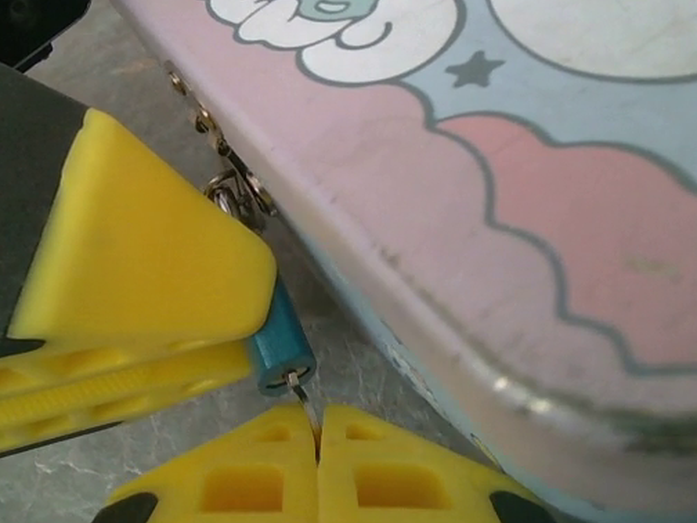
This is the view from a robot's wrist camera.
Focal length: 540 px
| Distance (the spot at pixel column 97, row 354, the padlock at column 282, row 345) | 3 centimetres |
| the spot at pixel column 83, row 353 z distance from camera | 8 centimetres |
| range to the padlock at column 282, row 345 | 9 centimetres |
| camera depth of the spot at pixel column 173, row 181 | 8 centimetres |
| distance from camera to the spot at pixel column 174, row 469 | 7 centimetres |
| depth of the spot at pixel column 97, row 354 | 8 centimetres |
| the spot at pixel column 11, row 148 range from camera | 7 centimetres |
